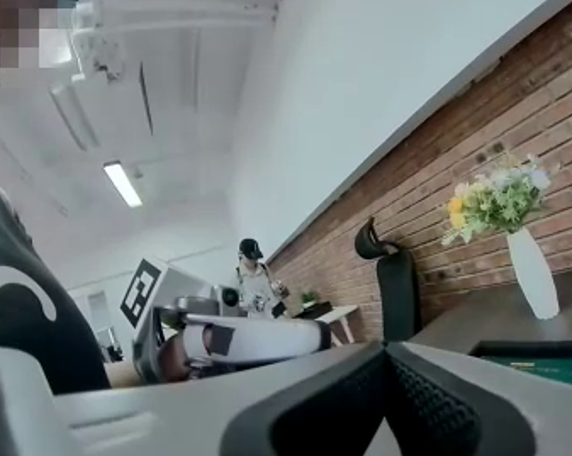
Input: Depth to the point at 170,217, please. Measure in centimeters. Roughly is fine.
Output: It's about 444 cm away.
Input: Camera-to-point at 182,197 range (centimeters)? Roughly is fine.
Output: Around 454 cm.
Input: How far does the camera sit from the point at 201,343 (centimeters)? Roughly is fine.
Output: It's roughly 18 cm from the lens.
Input: Tell me the depth offset from the point at 367,139 to the point at 372,268. Measure in centimeters. Roughly is fine.
Output: Roughly 42 cm.
Input: how far the point at 445,170 from the point at 170,217
Measure in centimeters. Roughly is fine.
Output: It's about 441 cm.
Input: If you stretched a string from the point at 372,268 straight to the point at 201,343, how long would it be (centimeters)? Roughly is fine.
Output: approx 133 cm
Input: Distance of the point at 367,139 relative to the point at 398,63 (centimeters)? Roughly is fine.
Output: That's roughly 33 cm.
Input: Tell me the distance between the camera and the point at 445,170. Measure in centimeters. Roughly is fine.
Output: I'd estimate 78 cm.
